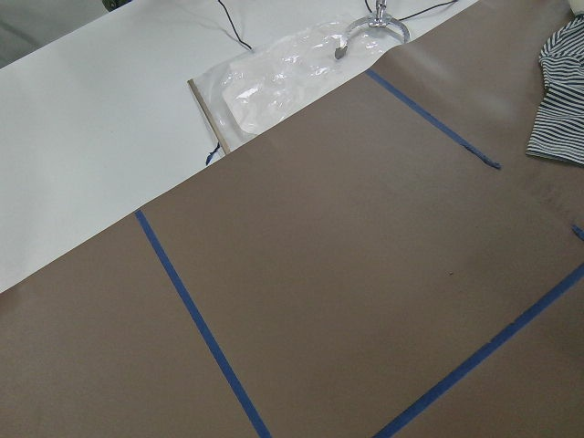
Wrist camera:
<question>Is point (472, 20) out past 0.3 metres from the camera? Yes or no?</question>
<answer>yes</answer>
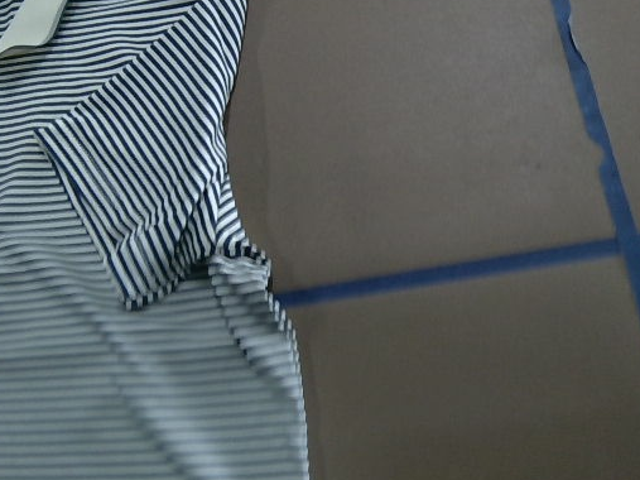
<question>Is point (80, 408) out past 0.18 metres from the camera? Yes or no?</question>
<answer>yes</answer>
